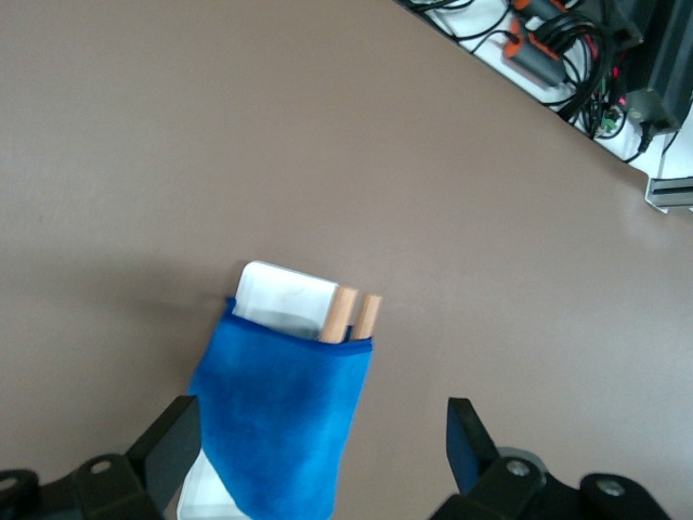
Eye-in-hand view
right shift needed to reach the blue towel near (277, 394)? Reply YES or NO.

NO

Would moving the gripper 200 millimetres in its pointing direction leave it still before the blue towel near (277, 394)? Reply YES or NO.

NO

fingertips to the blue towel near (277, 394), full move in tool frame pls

left 42 millimetres, down 44 millimetres and forward 136 millimetres

